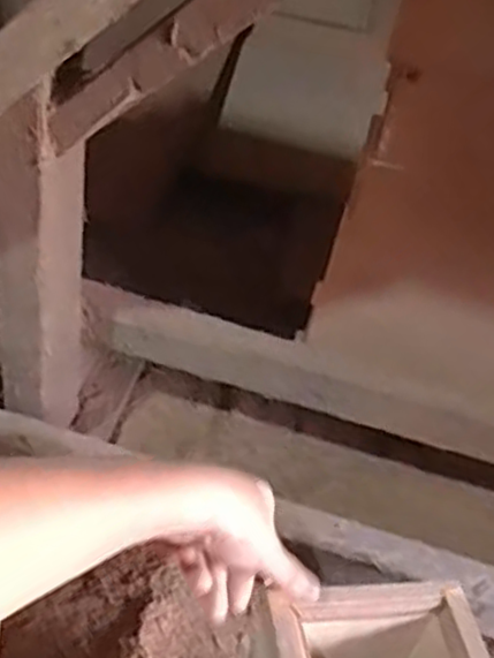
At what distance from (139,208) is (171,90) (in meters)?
0.160

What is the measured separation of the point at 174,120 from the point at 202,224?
6.29 inches

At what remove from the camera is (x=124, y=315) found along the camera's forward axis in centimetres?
82.0

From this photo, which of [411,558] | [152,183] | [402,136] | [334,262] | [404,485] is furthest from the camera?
[152,183]

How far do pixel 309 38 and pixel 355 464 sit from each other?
51.4cm

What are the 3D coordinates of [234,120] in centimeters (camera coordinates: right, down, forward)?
(-1.7, -26.1, 104.8)

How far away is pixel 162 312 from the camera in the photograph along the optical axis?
2.714 ft

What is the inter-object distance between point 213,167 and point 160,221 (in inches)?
3.88

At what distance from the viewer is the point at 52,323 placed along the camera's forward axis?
0.750m

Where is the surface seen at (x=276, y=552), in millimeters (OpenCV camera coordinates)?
(19, 143, 522)

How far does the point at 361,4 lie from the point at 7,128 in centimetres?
54.5

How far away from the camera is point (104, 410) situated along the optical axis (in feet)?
3.180

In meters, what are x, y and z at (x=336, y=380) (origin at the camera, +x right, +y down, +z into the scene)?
(0.089, 0.052, 0.829)

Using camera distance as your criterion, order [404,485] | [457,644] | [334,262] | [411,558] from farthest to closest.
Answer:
[404,485] → [334,262] → [411,558] → [457,644]

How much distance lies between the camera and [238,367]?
83.3 cm

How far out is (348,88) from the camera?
1077mm

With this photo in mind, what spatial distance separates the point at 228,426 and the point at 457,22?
51.9cm

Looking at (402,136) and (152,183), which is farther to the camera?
(152,183)

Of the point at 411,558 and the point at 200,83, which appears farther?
the point at 200,83

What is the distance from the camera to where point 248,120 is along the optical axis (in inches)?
41.69

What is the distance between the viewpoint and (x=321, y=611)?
588 millimetres

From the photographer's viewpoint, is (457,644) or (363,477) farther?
(363,477)

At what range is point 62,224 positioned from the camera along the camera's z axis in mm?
696
